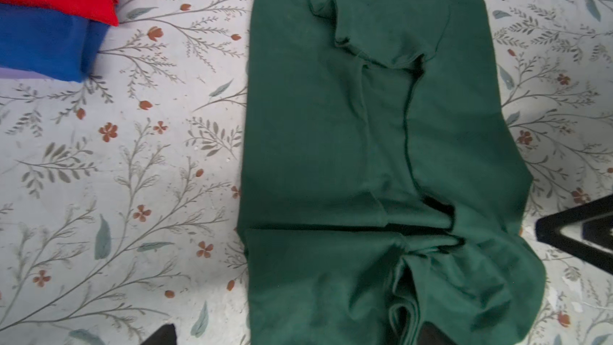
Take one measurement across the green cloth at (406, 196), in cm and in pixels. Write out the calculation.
Physical span ≈ 26.8 cm
Edges: (242, 198), (526, 195)
Apparent span = √((526 - 242)² + (198 - 195)²) = 284 px
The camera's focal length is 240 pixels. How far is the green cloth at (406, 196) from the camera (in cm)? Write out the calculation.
Distance from the camera = focal length · physical span / apparent span = 240 · 26.8 / 284 = 22.6 cm
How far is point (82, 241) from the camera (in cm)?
20.3
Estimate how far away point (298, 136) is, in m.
0.232
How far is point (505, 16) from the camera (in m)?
0.286
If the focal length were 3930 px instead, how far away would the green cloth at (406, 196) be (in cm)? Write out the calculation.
Distance from the camera = focal length · physical span / apparent span = 3930 · 26.8 / 284 = 370.9 cm
